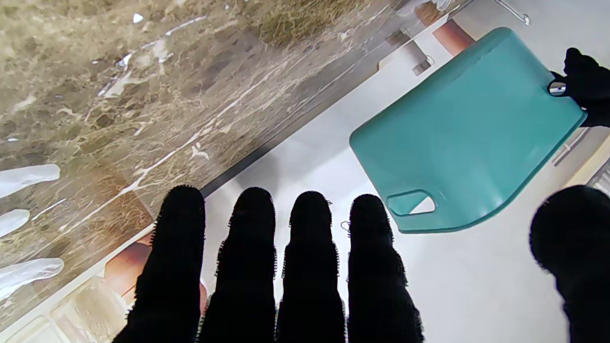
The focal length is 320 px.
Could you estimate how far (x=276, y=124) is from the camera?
459 millimetres

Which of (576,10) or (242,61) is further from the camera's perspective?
(576,10)

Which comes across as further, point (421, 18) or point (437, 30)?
point (437, 30)

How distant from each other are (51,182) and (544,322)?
744 mm

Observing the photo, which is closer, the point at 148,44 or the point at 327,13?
the point at 148,44

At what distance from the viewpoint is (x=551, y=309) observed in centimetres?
57.3

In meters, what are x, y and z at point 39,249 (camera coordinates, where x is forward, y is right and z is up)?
(0.278, -0.229, -0.067)

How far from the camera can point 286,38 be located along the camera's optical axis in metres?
0.255

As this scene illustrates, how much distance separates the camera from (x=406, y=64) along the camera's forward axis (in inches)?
26.76

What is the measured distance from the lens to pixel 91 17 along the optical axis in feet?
0.426

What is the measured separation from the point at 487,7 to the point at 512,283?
602 mm

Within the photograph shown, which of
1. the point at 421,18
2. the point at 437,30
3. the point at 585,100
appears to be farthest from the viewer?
the point at 437,30

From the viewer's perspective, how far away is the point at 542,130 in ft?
1.130

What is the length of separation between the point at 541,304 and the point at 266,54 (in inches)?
25.72

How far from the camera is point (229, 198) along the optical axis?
54.9 cm

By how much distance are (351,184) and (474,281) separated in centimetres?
28.2

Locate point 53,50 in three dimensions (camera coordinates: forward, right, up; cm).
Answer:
(13.1, -10.2, 4.9)

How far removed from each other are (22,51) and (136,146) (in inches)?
4.81

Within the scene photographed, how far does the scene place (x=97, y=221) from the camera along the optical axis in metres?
0.313

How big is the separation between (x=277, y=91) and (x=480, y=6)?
0.647 metres

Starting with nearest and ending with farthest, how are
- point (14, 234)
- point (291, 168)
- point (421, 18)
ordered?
point (14, 234), point (421, 18), point (291, 168)

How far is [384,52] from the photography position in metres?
0.535

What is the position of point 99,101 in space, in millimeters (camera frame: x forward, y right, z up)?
(173, -110, 37)
